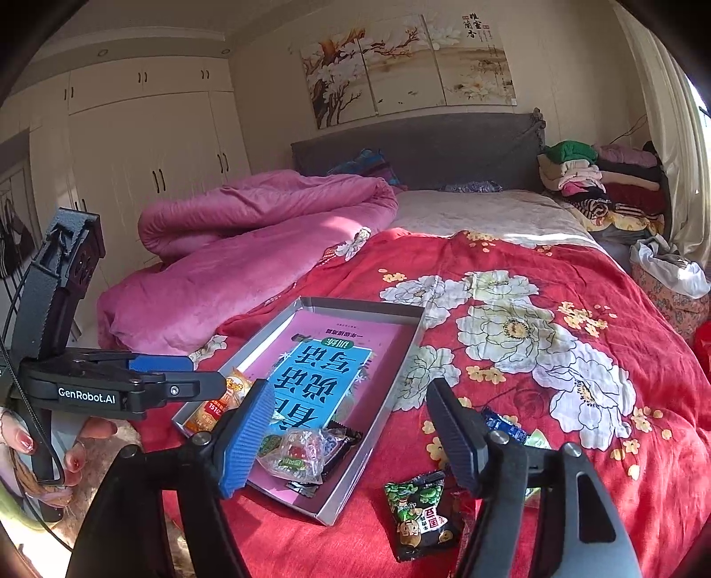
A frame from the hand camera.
The range from the camera to the shallow grey box at (x=401, y=379) is 29.2cm.
Comparing how far the point at (x=496, y=116) and the blue packet at (x=502, y=423) are from the camera, the farther is the point at (x=496, y=116).
The direct distance between the shallow grey box at (x=401, y=379) and the point at (x=145, y=223) works out to 92.5cm.
Looking through the camera, the point at (x=562, y=168) is about 107.8cm away.
